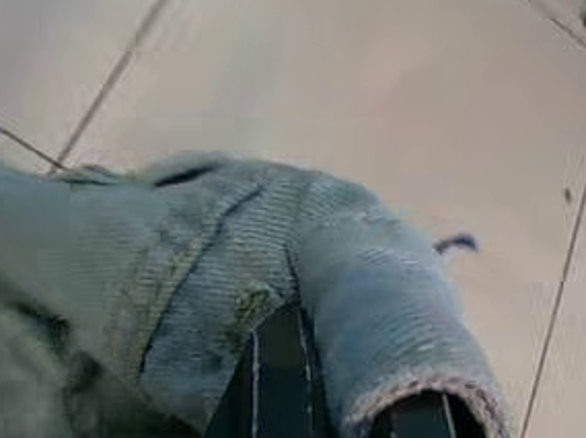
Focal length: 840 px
How far does the surface at 169,60 lie from the point of view of this shot?
about 86.6 cm
Tell me the distance from the camera to the surface at 274,132.
about 89.3 cm
Where along the depth axis is the surface at 249,179, counting from the camera?
about 12.6 cm
